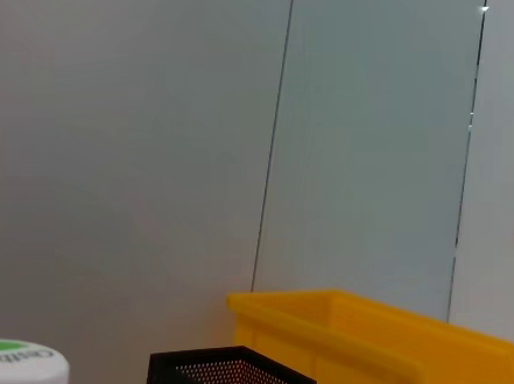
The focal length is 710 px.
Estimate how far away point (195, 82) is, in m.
0.580
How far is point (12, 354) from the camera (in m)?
0.157
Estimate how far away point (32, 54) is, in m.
0.472
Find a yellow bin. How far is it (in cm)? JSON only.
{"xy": [339, 338], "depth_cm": 49.2}
